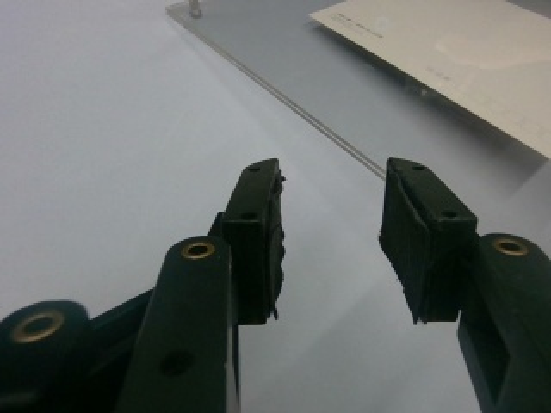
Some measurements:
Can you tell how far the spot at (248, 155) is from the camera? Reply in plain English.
The camera sees the spot at (248, 155) at a depth of 19.1 centimeters.

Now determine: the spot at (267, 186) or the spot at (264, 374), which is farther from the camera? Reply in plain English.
Comparing the spot at (264, 374) and the spot at (267, 186), the more distant object is the spot at (264, 374).

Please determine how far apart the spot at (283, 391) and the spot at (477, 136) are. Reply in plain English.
Measured in 3D, the distance from the spot at (283, 391) to the spot at (477, 136) is 17.0 centimeters.

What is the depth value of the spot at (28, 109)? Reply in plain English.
The depth of the spot at (28, 109) is 20.5 centimeters.

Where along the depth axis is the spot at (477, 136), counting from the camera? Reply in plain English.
The estimated depth of the spot at (477, 136) from the camera is 20.3 centimeters.

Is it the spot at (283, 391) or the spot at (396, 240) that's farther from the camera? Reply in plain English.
Between the spot at (283, 391) and the spot at (396, 240), the object deeper in the scene is the spot at (283, 391).

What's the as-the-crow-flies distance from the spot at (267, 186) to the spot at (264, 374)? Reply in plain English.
The real-world distance between the spot at (267, 186) and the spot at (264, 374) is approximately 7.5 centimeters.

